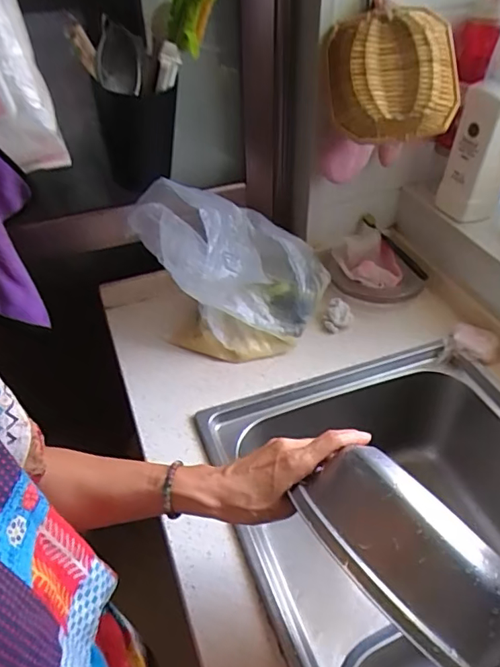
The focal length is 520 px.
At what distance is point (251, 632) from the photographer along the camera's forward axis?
549 mm

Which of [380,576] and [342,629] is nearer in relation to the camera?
[380,576]

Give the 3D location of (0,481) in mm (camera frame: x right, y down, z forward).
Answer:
(-146, 87, 304)

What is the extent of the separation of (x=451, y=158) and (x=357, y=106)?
0.27 m

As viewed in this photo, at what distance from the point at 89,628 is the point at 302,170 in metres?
0.81

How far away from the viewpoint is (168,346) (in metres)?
0.88

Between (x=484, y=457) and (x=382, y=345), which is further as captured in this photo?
(x=382, y=345)

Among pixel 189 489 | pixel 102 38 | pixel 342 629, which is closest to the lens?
pixel 189 489

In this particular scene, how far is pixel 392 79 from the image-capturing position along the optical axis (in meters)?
0.73

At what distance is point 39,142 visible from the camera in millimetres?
679

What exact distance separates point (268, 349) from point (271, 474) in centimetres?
41.1

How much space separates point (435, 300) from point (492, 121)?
11.84 inches

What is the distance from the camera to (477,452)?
28.83 inches

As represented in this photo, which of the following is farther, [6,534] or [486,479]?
[486,479]

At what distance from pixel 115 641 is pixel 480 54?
89.1 centimetres

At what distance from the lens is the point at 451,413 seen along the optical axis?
2.579 ft

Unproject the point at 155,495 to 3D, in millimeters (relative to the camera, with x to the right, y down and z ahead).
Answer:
(-80, 137, 439)

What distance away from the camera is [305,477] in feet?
1.47

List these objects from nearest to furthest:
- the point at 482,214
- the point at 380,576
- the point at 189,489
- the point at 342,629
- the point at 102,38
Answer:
the point at 380,576 < the point at 189,489 < the point at 102,38 < the point at 342,629 < the point at 482,214

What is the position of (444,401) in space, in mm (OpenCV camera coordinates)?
(300, 105, 801)

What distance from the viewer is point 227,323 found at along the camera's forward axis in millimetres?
838

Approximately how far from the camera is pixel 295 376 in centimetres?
81.1

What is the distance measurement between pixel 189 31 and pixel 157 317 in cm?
46.5
